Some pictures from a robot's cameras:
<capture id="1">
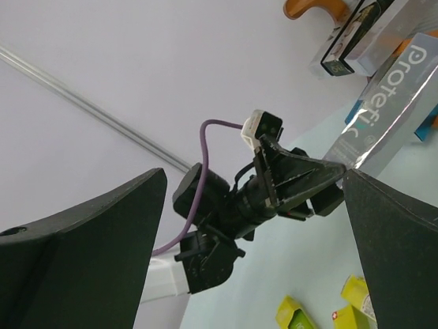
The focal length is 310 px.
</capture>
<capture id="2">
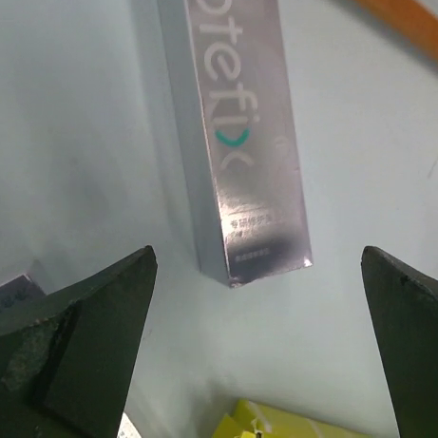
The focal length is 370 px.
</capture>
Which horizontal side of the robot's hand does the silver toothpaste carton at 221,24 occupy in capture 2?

left

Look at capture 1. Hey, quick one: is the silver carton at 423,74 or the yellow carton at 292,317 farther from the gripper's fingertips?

the yellow carton

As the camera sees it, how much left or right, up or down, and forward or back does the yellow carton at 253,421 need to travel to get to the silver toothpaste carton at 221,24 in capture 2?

left: 0.5 inches / up: 7.1 inches / back: 0.7 inches

